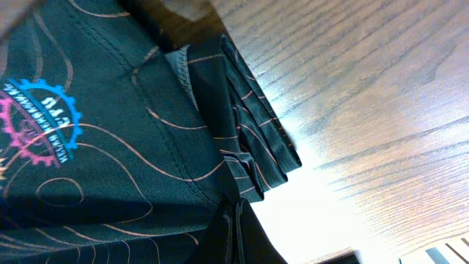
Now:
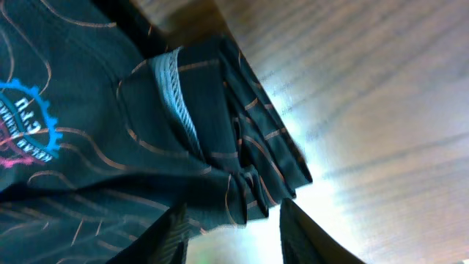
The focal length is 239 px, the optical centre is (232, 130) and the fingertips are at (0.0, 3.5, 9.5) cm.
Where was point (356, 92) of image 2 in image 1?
[348, 92]
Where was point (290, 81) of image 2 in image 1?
[295, 83]
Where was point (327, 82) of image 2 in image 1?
[325, 84]
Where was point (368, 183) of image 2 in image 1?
[358, 172]
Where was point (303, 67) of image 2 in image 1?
[305, 72]
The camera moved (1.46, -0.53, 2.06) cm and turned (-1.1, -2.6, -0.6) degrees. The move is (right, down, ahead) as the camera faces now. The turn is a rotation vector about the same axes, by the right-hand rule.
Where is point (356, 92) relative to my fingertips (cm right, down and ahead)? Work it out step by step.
Same point in image 1: (348, 92)
Lens distortion: small
With the camera's turn undone = (348, 92) rotated by (1.1, 2.6, 0.6) degrees = (363, 88)
Disparity in x = 363 - 356 = 7 px, too small to triangulate
Depth by eye ≈ 11.9 cm
Right of the camera = (x - centre x) * depth / focal length = (356 - 232) * 11.9 / 239 = 6.2 cm
Down from the camera = (y - centre y) * depth / focal length = (92 - 130) * 11.9 / 239 = -1.9 cm
From the fingertips = (right, down, depth) - fingertips = (6.2, -1.9, 11.9) - (0.0, 3.5, 9.5) = (6.2, -5.4, 2.4) cm
Between the fingers? no
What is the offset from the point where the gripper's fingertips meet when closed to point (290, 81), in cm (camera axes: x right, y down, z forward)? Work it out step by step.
Same point in image 1: (295, 83)
Lens distortion: small
With the camera's turn undone = (295, 83) rotated by (1.1, 2.6, 0.6) degrees = (308, 78)
Disparity in x = 308 - 290 = 18 px
Pixels from centre = 308 - 232 = 76 px
Depth = (focal length * move right - pixels from centre * move ahead) / disparity = (239 * 1.46 - 76 * 2.06) / 18 = (348.94 - 156.56) / 18 = 192.38 / 18 = 10.7 cm
Right of the camera = (x - centre x) * depth / focal length = (290 - 232) * 10.7 / 239 = 2.6 cm
Down from the camera = (y - centre y) * depth / focal length = (81 - 130) * 10.7 / 239 = -2.2 cm
From the fingertips = (right, down, depth) - fingertips = (2.6, -2.2, 10.7) - (0.0, 3.5, 9.5) = (2.6, -5.7, 1.2) cm
Between the fingers? no
